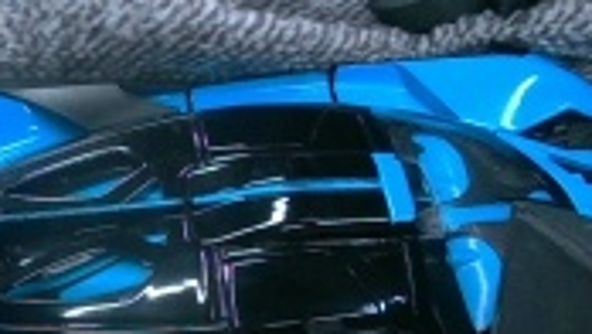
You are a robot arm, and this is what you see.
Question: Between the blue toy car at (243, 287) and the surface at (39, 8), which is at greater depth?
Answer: The surface at (39, 8)

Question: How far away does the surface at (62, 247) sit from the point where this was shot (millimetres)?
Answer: 89 millimetres

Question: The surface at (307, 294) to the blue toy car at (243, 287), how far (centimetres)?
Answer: 0.8 centimetres

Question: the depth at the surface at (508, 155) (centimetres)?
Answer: 11.1 centimetres

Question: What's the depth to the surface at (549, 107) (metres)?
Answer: 0.121 metres

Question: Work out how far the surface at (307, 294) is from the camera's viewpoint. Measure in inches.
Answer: 3.6 inches

